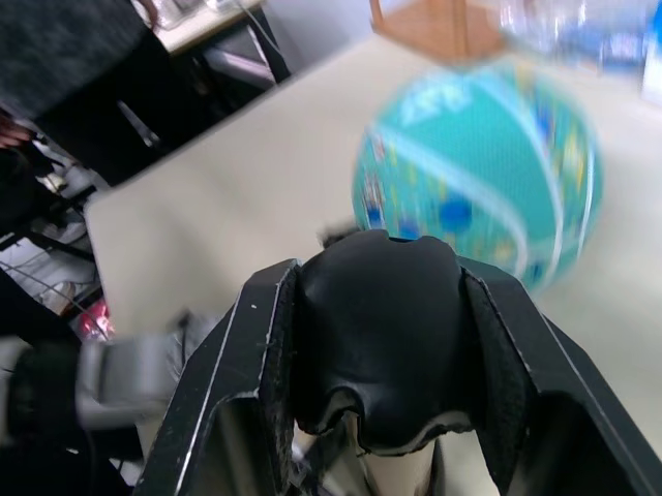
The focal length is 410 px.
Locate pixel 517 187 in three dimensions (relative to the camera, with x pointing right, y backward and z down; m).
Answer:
(0.105, -0.228, -0.033)

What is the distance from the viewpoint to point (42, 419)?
260 millimetres

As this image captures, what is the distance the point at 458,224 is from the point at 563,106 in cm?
9.9

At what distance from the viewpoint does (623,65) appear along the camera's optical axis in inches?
17.60

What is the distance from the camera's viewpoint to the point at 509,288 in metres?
0.073

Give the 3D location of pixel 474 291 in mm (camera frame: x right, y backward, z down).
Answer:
(27, -77, 9)

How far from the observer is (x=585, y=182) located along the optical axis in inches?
9.56

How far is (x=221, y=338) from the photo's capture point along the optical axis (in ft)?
0.216

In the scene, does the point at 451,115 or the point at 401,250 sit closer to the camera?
the point at 401,250

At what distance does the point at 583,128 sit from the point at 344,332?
0.253m

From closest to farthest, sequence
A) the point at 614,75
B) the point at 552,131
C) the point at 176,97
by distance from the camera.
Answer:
the point at 552,131, the point at 614,75, the point at 176,97

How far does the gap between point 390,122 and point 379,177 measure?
0.039 m

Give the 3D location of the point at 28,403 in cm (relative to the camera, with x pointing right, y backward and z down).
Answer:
(-19.8, -25.6, 10.2)

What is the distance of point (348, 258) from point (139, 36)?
1.029m

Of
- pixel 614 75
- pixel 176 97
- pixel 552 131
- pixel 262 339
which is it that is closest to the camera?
pixel 262 339

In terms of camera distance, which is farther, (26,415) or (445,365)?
(26,415)

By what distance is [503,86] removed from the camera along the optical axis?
244mm

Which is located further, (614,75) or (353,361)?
(614,75)

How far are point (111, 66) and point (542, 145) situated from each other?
3.092 feet

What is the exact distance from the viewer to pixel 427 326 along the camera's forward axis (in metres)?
0.071

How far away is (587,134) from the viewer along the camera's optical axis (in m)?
0.250

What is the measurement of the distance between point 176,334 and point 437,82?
0.827 feet

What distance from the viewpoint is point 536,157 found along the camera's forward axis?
0.746ft
